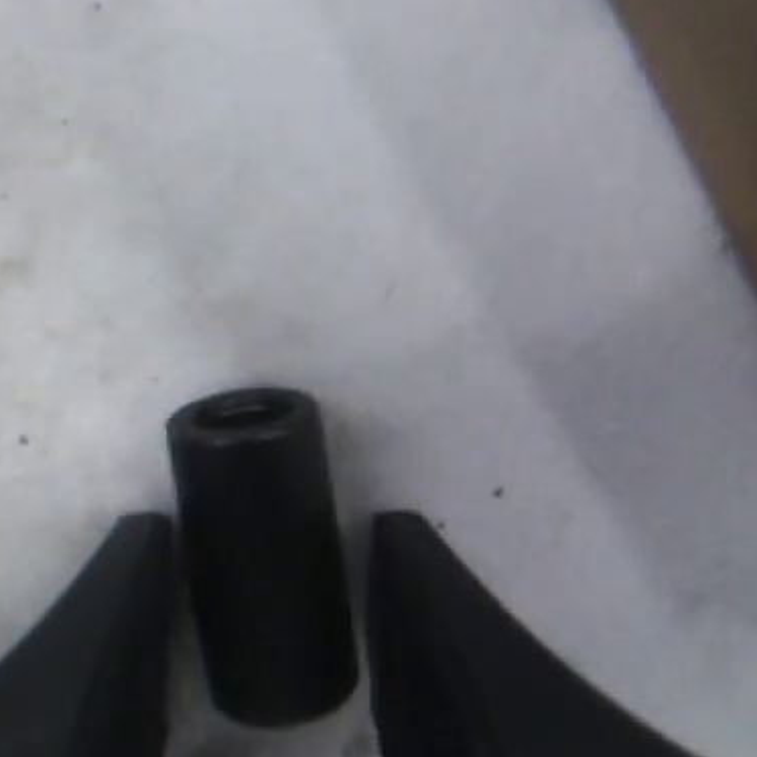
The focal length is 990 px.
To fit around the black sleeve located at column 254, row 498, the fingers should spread 1.8 centimeters.
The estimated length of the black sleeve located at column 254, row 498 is 3.7 centimeters.
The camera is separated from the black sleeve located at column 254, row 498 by 10.5 centimeters.
